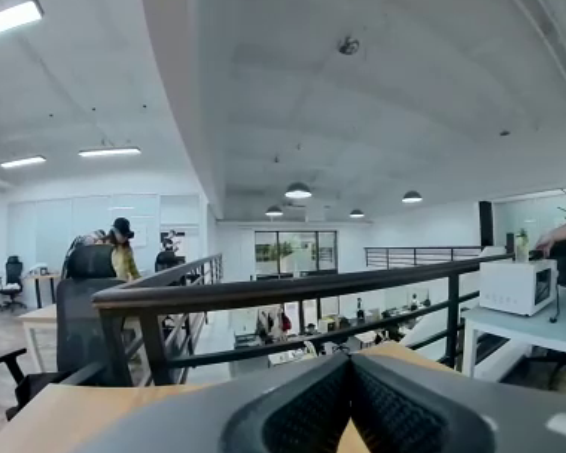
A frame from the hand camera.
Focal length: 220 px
Question: From the camera, how far is the point at (499, 170), in feet?
Answer: Around 12.6 ft.

Question: I'm trying to tell which is farther from the camera, the point at (295, 103) or the point at (347, 245).
Answer: The point at (347, 245).

Question: What's the spatial distance between the point at (382, 218) and the point at (499, 170), in feet?
Answer: Around 13.0 ft.

Question: What's the depth to the point at (492, 163), in feet?
Answer: Around 13.1 ft.

Question: What depth does the camera see the point at (382, 218) at, in feet?
Answer: Around 23.3 ft.

Question: Estimate the distance between the camera and the point at (262, 136). (Unit: feet)
Answer: Around 16.5 ft.

